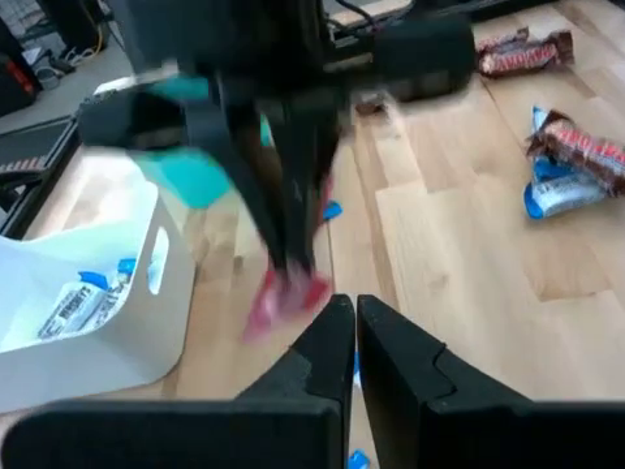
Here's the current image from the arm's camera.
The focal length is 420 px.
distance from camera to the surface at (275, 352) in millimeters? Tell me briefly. Looking through the camera, the surface at (275, 352) is about 294 millimetres away.
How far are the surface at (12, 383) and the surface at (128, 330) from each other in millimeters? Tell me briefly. The surface at (12, 383) and the surface at (128, 330) are 99 millimetres apart.
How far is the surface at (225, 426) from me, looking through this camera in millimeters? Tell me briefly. Looking through the camera, the surface at (225, 426) is about 35 millimetres away.
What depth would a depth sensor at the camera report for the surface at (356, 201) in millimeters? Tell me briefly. From where the picture was taken, the surface at (356, 201) is about 378 millimetres away.
